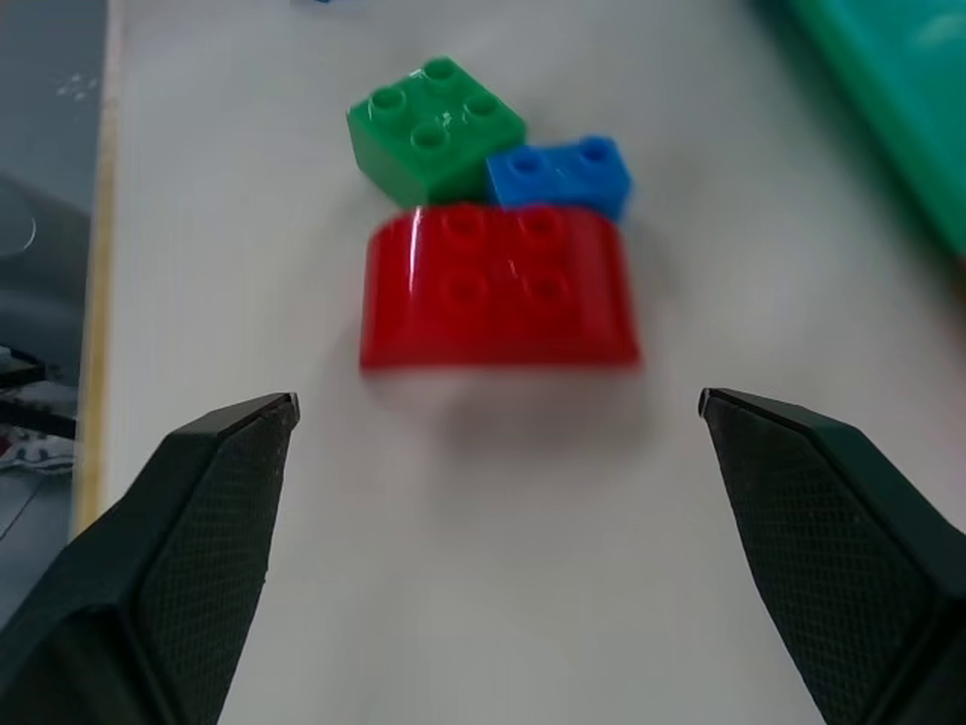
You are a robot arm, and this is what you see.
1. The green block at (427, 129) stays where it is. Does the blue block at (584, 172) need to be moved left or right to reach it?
left
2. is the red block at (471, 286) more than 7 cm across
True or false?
false
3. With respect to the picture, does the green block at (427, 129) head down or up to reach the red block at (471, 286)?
down
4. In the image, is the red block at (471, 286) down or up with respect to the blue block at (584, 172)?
down
